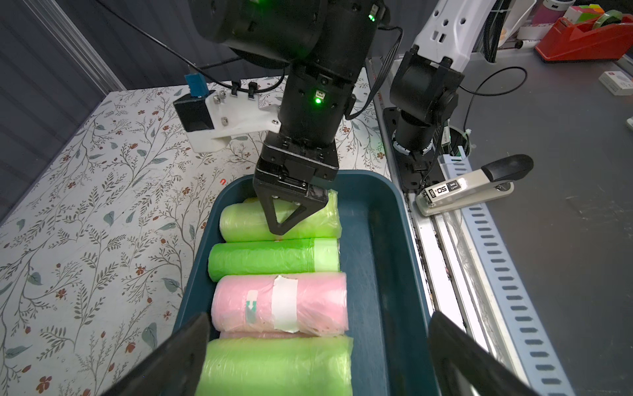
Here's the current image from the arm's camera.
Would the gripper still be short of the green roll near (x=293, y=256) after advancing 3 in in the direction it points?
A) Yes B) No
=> A) Yes
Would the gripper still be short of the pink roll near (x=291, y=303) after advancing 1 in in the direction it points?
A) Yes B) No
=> A) Yes
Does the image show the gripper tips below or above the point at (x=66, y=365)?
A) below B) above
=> B) above
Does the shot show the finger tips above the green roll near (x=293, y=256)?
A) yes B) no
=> B) no
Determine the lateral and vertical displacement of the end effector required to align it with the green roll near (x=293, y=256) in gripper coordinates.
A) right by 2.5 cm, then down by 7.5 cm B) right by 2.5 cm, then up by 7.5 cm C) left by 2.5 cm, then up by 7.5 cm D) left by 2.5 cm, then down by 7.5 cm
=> D) left by 2.5 cm, then down by 7.5 cm
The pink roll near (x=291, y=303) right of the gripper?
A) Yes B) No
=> B) No
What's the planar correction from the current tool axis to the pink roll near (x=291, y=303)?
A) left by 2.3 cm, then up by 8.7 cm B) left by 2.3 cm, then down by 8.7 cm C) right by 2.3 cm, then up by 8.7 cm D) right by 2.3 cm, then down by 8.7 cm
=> B) left by 2.3 cm, then down by 8.7 cm
